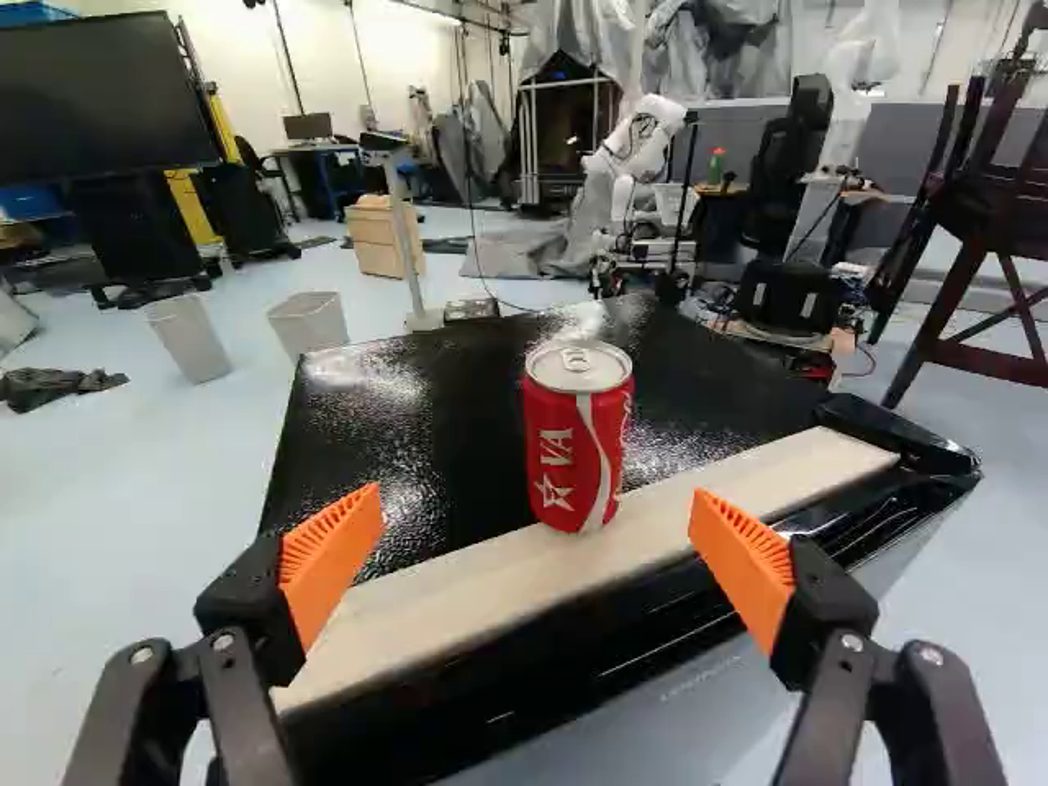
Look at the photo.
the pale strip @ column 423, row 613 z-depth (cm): 20.6
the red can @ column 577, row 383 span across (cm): 5.0
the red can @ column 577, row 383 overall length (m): 0.111
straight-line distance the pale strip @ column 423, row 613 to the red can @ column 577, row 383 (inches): 5.7
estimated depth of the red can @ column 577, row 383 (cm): 18.7
